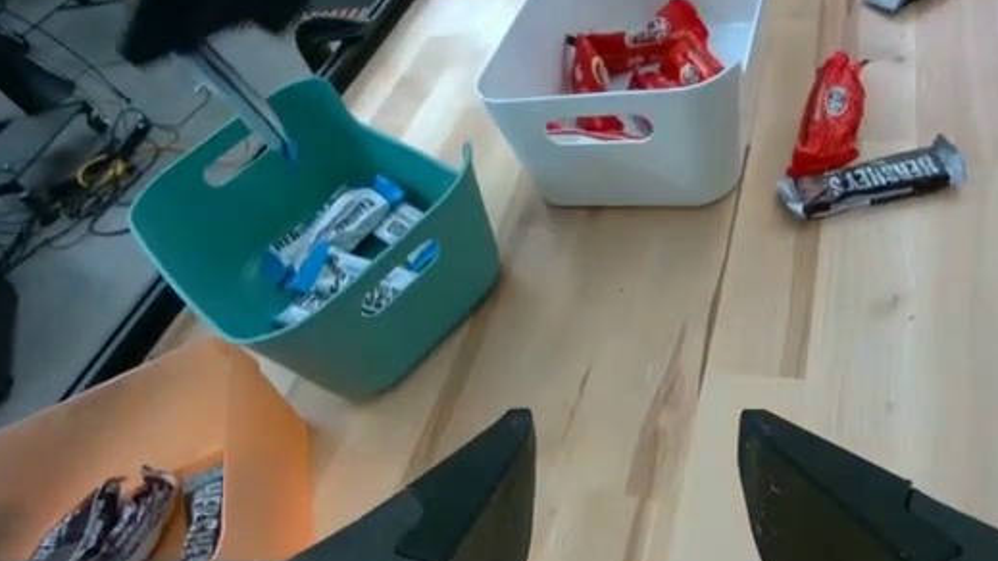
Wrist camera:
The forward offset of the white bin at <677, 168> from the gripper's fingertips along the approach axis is 23.2 centimetres.
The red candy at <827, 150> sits 26.8 centimetres from the gripper's fingertips.
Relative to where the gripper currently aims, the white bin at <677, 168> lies 3.8 centimetres to the right and 2.3 centimetres up.
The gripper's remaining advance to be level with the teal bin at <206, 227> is 29.2 centimetres.
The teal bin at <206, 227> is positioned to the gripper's left.
